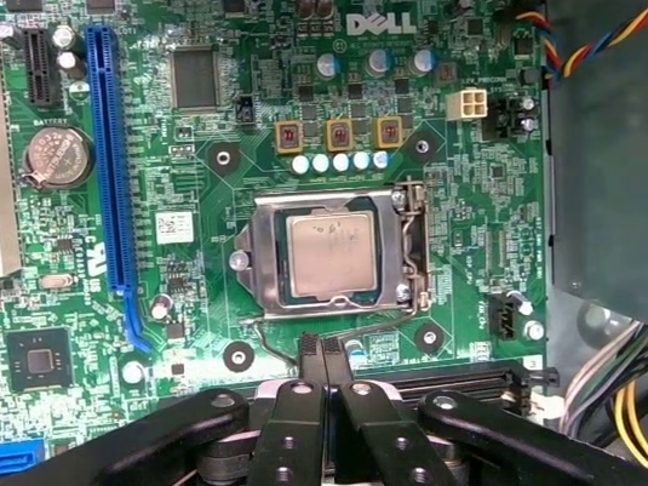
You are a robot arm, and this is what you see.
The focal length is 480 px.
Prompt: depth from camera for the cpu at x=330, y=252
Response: 17.7 cm

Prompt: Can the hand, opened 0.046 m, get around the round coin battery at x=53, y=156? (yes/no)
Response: yes

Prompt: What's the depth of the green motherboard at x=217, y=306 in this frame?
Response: 18.0 cm

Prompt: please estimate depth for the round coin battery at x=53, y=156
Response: 16.5 cm

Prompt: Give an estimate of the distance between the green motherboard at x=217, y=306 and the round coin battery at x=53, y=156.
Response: 7.8 cm

